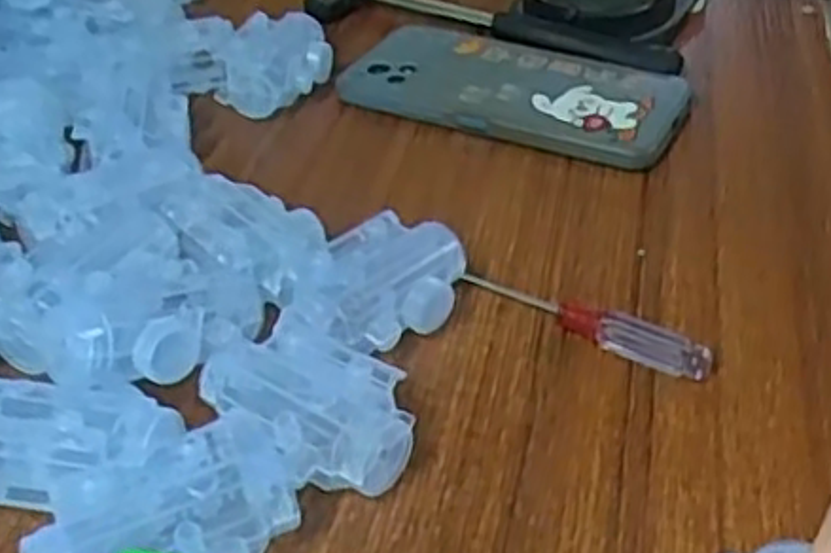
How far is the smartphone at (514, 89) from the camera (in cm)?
52.5
